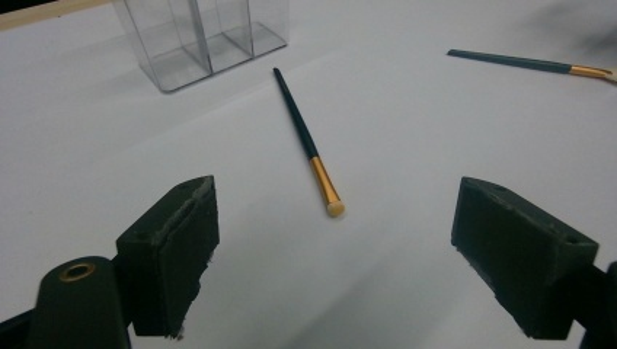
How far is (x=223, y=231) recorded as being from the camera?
0.181 metres

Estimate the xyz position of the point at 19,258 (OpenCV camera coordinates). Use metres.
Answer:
(-0.156, 0.045, 0.169)

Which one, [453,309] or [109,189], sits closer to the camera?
[453,309]

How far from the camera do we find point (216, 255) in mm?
172

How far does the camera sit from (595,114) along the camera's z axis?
257 millimetres

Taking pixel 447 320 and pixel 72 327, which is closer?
pixel 72 327

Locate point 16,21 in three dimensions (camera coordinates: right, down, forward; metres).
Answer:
(-0.330, -0.174, 0.356)

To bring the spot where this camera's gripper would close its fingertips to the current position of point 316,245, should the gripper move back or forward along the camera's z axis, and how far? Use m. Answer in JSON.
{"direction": "forward", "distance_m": 0.065}

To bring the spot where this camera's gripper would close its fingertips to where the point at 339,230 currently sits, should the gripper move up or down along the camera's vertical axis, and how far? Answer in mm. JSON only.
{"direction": "down", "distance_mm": 25}

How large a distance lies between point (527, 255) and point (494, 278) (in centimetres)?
1.3

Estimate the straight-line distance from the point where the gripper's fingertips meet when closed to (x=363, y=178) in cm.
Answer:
9.9

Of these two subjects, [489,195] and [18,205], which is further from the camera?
[18,205]

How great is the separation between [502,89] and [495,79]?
14 mm

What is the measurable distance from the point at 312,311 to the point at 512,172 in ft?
0.547

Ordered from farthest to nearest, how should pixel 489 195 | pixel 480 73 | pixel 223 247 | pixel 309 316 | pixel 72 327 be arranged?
1. pixel 480 73
2. pixel 223 247
3. pixel 309 316
4. pixel 489 195
5. pixel 72 327

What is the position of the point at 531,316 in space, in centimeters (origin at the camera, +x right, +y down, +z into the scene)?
(4.8, 3.1, 6.8)

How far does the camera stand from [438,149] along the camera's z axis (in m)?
0.227

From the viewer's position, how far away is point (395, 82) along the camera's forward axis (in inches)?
10.77

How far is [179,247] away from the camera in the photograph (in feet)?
0.232

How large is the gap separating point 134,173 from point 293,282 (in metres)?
0.126

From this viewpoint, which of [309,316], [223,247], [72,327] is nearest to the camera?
[72,327]

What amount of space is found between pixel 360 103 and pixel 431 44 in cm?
12.5

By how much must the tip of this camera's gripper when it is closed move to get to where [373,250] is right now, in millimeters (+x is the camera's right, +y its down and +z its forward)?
(27, 35, 64)

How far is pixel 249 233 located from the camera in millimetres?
181

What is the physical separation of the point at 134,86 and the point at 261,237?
177mm

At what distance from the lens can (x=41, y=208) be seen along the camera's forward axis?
0.613ft

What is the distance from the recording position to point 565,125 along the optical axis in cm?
24.7
